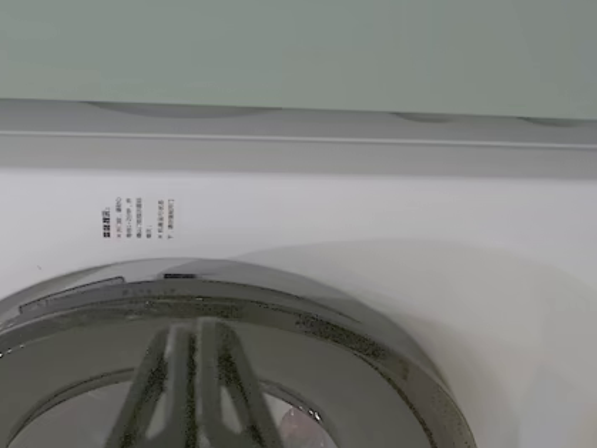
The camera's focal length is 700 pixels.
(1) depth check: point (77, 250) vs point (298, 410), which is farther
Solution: point (298, 410)
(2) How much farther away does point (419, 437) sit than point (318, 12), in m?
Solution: ~0.145 m
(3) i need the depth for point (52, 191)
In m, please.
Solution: ~0.405 m
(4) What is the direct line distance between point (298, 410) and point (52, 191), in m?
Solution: ~0.247 m
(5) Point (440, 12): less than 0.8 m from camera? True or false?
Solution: true
